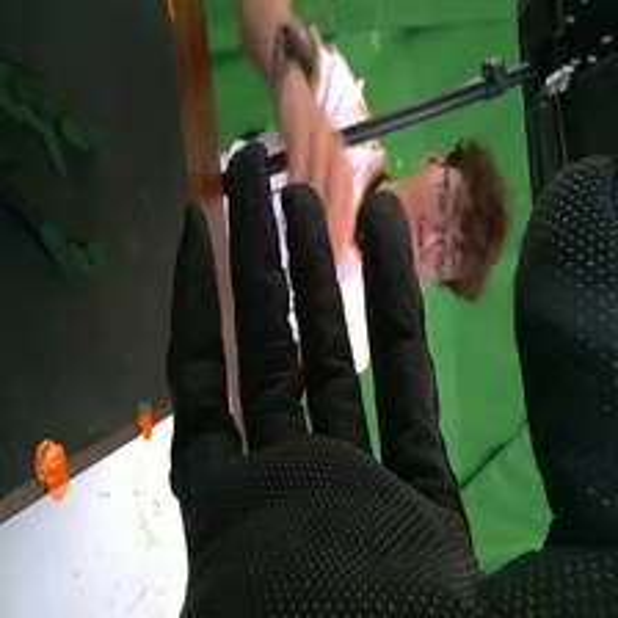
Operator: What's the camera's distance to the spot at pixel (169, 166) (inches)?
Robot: 13
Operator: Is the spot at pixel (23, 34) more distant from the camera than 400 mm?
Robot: No
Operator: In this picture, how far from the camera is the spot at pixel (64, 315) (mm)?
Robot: 188
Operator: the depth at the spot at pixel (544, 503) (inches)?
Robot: 48
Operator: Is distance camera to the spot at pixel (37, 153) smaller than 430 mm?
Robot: Yes
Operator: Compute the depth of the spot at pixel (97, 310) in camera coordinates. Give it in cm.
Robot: 21
